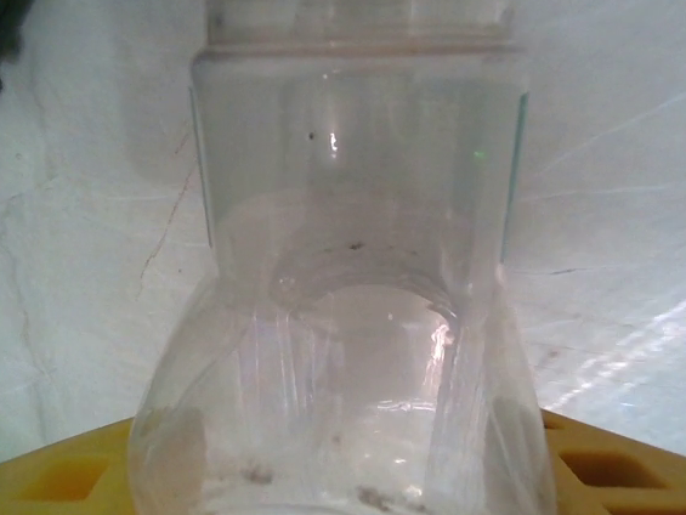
When you look at this photo, can you tell me which of the two, pixel [261, 152] or pixel [668, 88], is positioned farther away from the camera that took it? Pixel [261, 152]
For this image, determine the depth of pixel [597, 51]. 101mm
Pixel [143, 26] is how far from the camera? 127mm
